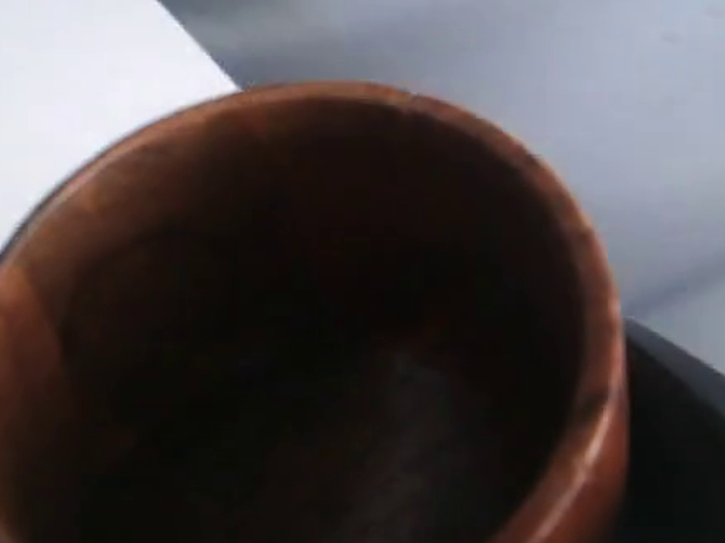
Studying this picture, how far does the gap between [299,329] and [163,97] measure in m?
0.404

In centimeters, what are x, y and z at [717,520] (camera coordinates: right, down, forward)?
(3.6, 2.5, 8.8)

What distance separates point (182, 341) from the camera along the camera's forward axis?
12.1 centimetres

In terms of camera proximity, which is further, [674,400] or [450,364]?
[450,364]

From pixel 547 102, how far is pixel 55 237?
1.988 ft

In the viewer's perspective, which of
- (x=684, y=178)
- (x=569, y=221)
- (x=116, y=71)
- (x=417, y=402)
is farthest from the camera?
(x=684, y=178)

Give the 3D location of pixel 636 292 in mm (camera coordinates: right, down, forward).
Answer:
(220, 15, 673)

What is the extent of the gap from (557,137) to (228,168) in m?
0.594

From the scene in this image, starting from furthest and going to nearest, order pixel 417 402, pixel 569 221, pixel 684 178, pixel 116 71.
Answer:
1. pixel 684 178
2. pixel 116 71
3. pixel 417 402
4. pixel 569 221

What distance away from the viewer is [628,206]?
2.143ft

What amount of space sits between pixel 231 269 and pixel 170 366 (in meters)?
0.017

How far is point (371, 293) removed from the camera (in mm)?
125

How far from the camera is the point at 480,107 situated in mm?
692

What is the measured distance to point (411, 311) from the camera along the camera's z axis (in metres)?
0.125

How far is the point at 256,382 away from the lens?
129 mm

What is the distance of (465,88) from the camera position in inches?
27.22

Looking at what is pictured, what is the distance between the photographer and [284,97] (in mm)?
101

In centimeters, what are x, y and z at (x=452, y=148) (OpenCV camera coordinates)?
(1.1, -1.5, 9.9)

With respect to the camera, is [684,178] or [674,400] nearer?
[674,400]

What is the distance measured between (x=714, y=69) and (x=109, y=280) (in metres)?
0.574

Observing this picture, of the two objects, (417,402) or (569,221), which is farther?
(417,402)

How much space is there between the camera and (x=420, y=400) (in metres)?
0.125

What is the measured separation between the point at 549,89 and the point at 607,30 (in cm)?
6.5
